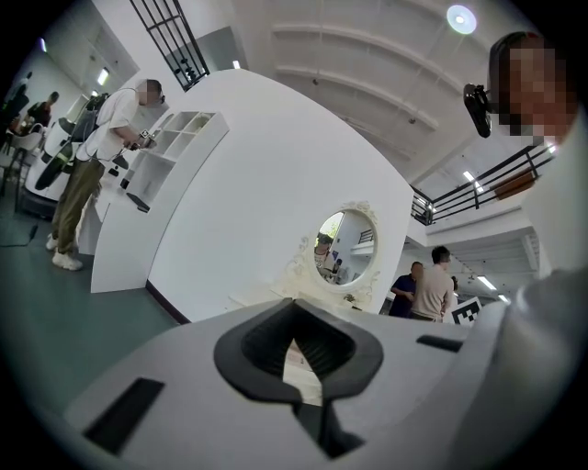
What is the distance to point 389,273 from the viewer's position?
91.6 cm

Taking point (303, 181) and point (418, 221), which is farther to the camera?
point (418, 221)

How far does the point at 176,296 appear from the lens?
0.924 metres

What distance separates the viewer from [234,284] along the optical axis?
36.90 inches

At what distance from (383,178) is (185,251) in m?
1.862

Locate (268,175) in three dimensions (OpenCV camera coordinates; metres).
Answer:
(-0.192, -0.462, 1.090)

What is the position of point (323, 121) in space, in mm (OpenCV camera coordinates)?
(341, -1172, 1222)

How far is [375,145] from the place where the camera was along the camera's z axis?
15.230 feet

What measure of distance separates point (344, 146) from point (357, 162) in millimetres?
218

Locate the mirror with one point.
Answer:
[344,248]

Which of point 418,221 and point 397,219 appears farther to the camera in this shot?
point 418,221

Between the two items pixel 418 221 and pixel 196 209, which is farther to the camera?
pixel 418 221

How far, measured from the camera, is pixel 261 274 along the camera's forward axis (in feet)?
3.098

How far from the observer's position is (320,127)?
1201 mm

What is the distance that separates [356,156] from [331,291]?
1185mm

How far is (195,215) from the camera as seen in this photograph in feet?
3.459

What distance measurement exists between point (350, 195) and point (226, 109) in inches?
73.23

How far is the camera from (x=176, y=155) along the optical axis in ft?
3.247
